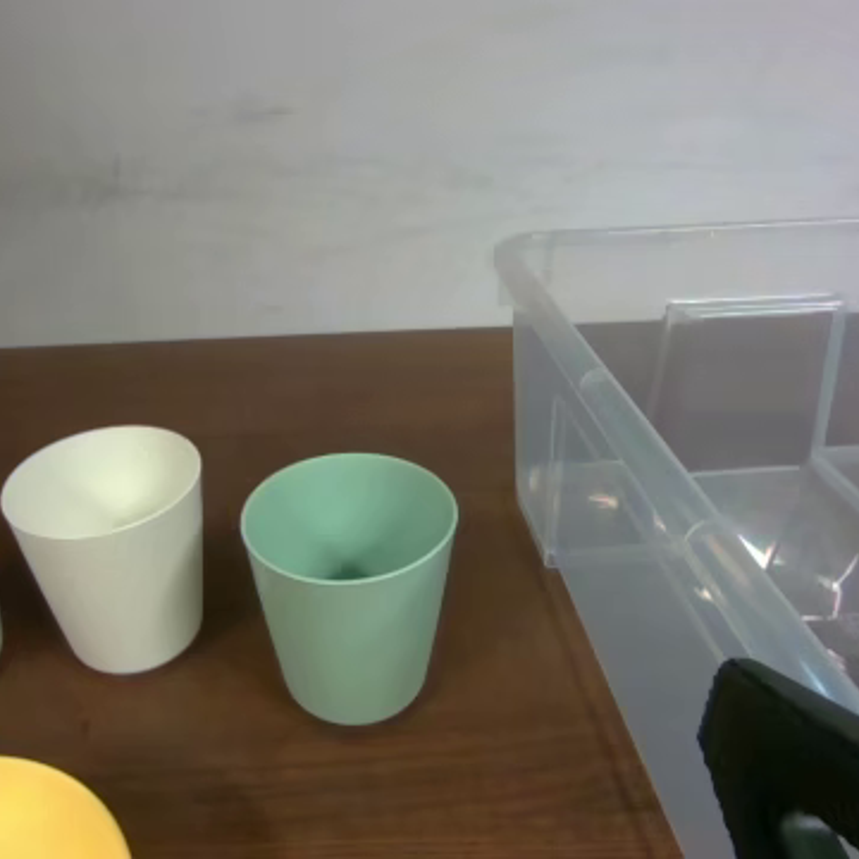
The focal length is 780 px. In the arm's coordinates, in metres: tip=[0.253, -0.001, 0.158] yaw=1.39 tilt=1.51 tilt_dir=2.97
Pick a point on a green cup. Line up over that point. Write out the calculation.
Green cup: at (349, 516)
Spot straight below the gripper: below the picture
Offset right in the picture: about -0.002 m
Offset up in the picture: about 0.195 m
Picture right, in the arm's axes = (cos(yaw), sin(yaw)) = (cos(1.39), sin(1.39)) = (0.180, 0.984)
Picture up, in the arm's axes = (-sin(yaw), cos(yaw)) = (-0.984, 0.180)
Move = offset right * picture right + offset up * picture up = -0.002 * (0.180, 0.984) + 0.195 * (-0.984, 0.180) = (-0.192, 0.033) m
Target = tip + move = (0.253, -0.001) + (-0.192, 0.033) = (0.061, 0.032) m
Length of the move = sqrt((-0.192)^2 + 0.033^2) = 0.195 m
Lined up before the move (within 0.02 m)? 0.195 >= 0.02, so no
